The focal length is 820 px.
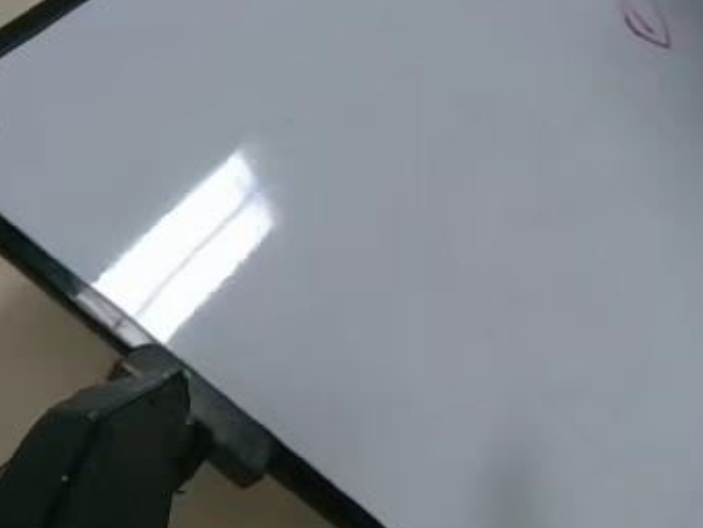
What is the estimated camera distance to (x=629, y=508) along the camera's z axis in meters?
0.176

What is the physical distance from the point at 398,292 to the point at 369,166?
30 mm

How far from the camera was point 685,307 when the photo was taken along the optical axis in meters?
0.213

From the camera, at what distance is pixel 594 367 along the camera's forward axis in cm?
19.0

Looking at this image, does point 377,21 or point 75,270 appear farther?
point 377,21

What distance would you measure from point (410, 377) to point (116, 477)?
9.4cm

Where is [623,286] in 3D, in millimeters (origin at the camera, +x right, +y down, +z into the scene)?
(70, 6, 207)

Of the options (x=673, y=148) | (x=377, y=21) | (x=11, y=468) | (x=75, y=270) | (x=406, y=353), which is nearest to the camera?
(x=11, y=468)

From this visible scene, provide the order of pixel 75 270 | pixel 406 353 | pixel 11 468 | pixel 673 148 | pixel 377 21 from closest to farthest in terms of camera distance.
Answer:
1. pixel 11 468
2. pixel 75 270
3. pixel 406 353
4. pixel 377 21
5. pixel 673 148

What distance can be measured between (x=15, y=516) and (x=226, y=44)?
13.2 centimetres

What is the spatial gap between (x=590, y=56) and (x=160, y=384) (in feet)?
0.613

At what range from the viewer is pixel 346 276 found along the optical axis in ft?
0.554

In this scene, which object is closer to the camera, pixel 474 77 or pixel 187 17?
pixel 187 17

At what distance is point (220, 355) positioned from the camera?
14.8 centimetres

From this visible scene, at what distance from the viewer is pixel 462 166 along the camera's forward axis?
198mm

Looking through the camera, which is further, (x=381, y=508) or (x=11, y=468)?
(x=381, y=508)

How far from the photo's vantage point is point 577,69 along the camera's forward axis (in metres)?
0.236

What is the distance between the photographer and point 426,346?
17.1cm

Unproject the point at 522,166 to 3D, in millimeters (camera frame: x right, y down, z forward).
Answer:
(43, -25, 208)

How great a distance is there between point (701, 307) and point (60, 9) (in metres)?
0.171

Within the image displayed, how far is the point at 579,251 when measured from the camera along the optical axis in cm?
20.4

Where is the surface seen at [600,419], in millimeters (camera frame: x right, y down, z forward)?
(58, 36, 184)

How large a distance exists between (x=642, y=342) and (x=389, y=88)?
0.290ft
